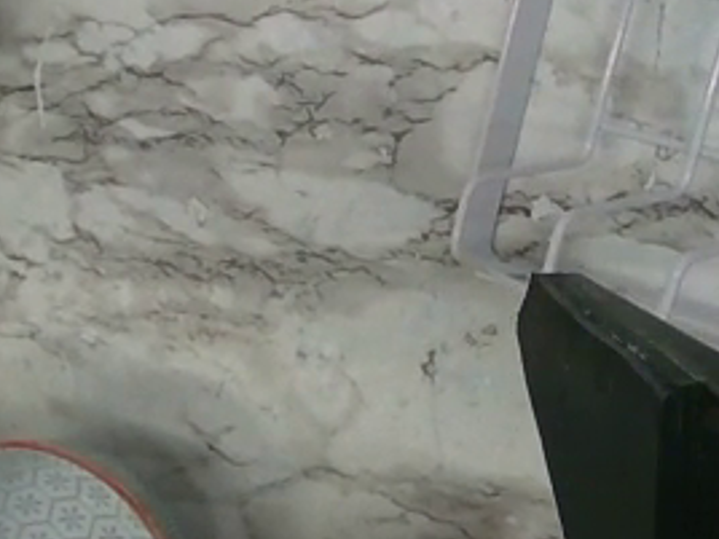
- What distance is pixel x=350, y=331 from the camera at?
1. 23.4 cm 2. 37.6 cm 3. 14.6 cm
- 2. 37.6 cm
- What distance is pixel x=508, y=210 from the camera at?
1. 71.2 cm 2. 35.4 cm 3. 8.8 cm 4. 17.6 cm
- 2. 35.4 cm
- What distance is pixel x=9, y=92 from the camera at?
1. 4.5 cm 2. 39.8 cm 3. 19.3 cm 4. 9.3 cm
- 2. 39.8 cm
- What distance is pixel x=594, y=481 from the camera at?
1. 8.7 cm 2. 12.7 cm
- 2. 12.7 cm
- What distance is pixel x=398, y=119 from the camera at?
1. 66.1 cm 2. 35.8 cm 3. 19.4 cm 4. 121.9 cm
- 2. 35.8 cm
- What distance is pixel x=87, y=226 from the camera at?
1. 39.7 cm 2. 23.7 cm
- 1. 39.7 cm
